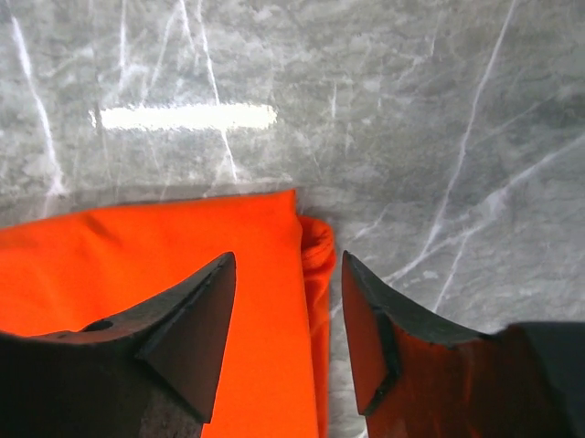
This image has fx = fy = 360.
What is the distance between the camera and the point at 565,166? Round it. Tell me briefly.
20 cm.
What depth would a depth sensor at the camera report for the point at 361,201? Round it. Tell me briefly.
21 cm.
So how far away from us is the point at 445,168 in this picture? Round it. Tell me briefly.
20 cm or so.
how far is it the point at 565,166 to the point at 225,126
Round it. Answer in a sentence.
That's roughly 19 cm.
